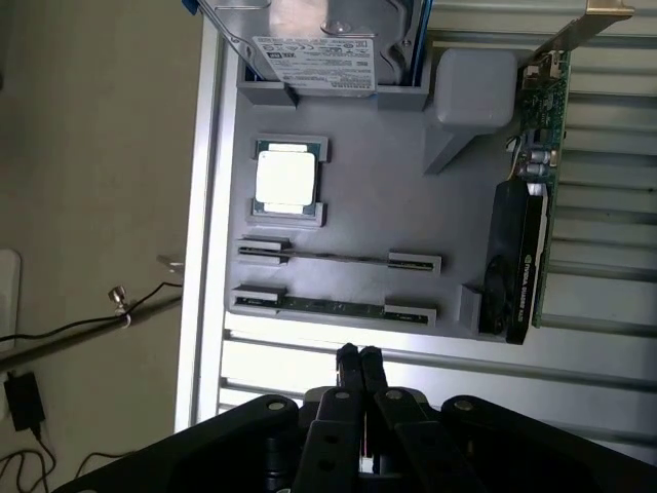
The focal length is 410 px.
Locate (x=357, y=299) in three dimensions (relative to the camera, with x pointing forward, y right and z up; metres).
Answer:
(0.298, 0.022, -0.035)

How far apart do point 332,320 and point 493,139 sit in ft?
0.571

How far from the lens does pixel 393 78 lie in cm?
24.6

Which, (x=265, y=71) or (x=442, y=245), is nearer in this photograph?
(x=265, y=71)

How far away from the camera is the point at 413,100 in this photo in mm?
265

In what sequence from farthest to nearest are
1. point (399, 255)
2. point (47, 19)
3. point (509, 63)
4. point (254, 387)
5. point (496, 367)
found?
point (47, 19) → point (254, 387) → point (496, 367) → point (399, 255) → point (509, 63)

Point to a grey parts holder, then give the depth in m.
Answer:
(411, 196), 0.290 m

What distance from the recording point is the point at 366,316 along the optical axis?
276 millimetres

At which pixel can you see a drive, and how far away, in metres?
(318, 46), 0.209 metres

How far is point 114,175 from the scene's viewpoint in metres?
1.224

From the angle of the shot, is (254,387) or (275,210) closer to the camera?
(275,210)

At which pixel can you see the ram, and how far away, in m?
(334, 304), 0.293 m

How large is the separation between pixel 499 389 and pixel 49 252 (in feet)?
4.607

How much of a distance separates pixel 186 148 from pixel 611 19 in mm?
1176

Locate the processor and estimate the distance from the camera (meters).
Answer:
[285, 178], 0.289 meters

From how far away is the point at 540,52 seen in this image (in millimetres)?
210

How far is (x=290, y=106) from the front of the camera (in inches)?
11.71

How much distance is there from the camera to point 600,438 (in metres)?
0.285

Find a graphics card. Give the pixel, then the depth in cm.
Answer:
(525,267), 21.5 cm

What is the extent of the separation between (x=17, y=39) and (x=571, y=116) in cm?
162.2

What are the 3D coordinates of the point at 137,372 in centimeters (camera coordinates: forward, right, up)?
(123.3, -58.6, -37.2)

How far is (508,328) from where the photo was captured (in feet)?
0.726
